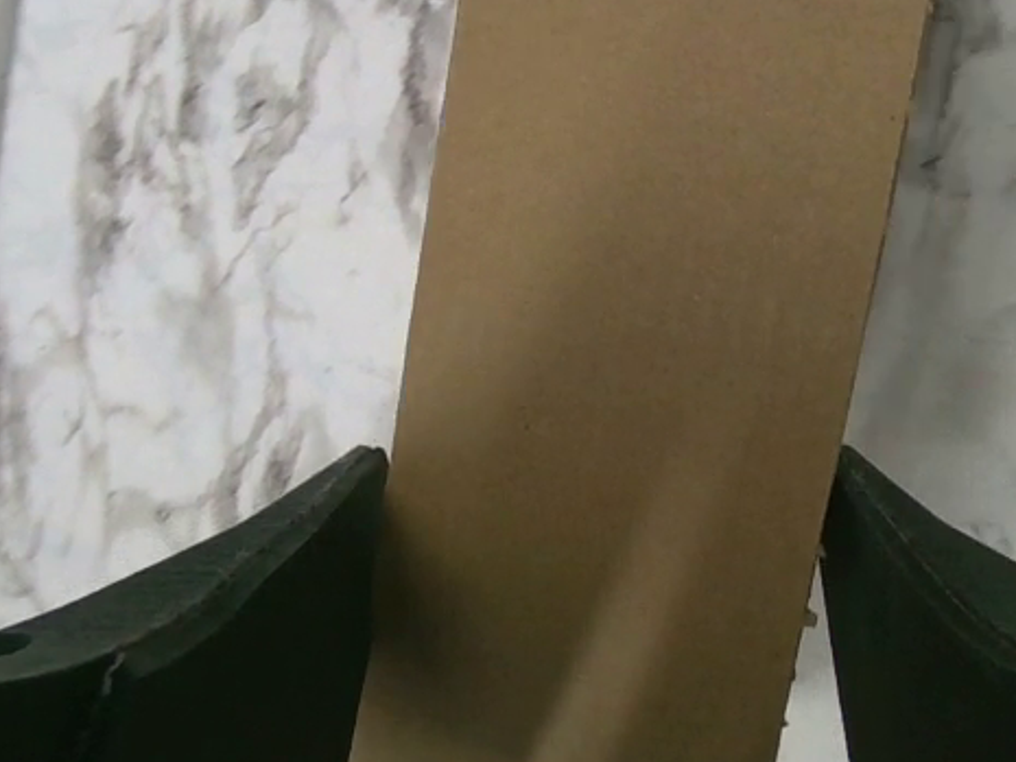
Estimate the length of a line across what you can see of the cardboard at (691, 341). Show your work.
Actual size ≈ 5.8 cm
Edge pixels: (417, 299), (853, 367)
Apparent size = √((853 − 417)² + (367 − 299)²) = 441 px
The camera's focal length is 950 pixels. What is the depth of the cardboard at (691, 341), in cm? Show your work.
Distance from the camera = focal length × actual size / apparent size = 950 × 5.8 / 441 = 12.5 cm
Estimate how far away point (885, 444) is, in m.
0.306
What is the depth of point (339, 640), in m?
0.117
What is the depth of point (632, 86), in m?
0.119
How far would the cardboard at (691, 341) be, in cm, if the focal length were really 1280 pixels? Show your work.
Distance from the camera = focal length × actual size / apparent size = 1280 × 5.8 / 441 = 16.8 cm
